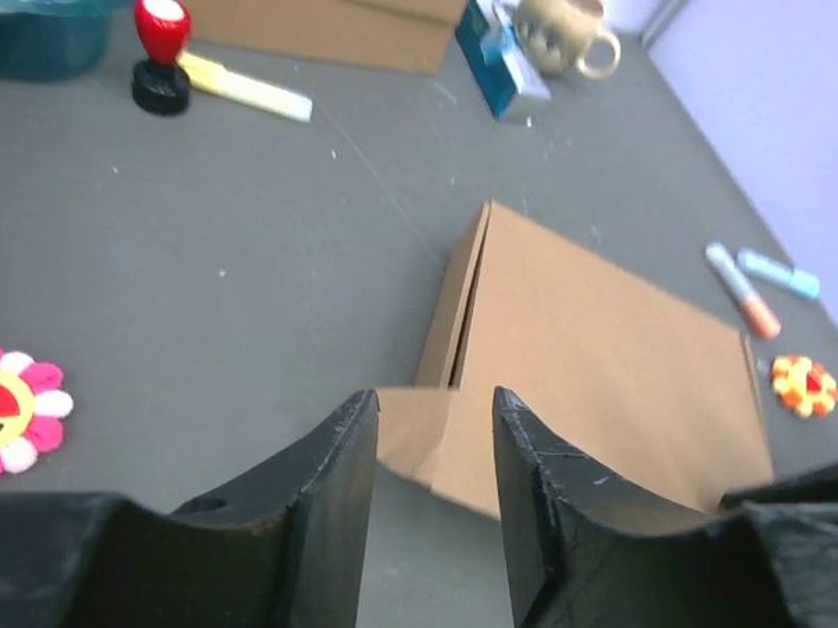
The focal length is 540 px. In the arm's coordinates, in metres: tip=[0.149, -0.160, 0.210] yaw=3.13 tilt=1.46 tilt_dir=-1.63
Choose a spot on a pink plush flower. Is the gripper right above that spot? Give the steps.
Pink plush flower: pixel (24, 402)
Going straight down, the gripper lands at: (295, 547)
Error right in the picture: about -0.148 m
Error up in the picture: about 0.052 m
Picture right, in the arm's axes = (cos(yaw), sin(yaw)) = (cos(3.13), sin(3.13)) = (-1.000, 0.012)
Picture up, in the arm's axes = (-sin(yaw), cos(yaw)) = (-0.012, -1.000)
Move = error right * picture right + error up * picture up = -0.148 * (-1.000, 0.012) + 0.052 * (-0.012, -1.000) = (0.147, -0.054) m
New position = tip + move = (0.149, -0.160) + (0.147, -0.054) = (0.296, -0.214) m
Length of the move = sqrt(0.147^2 + (-0.054)^2) = 0.157 m
Lined up (within 0.02 m)? 0.157 >= 0.02, so no
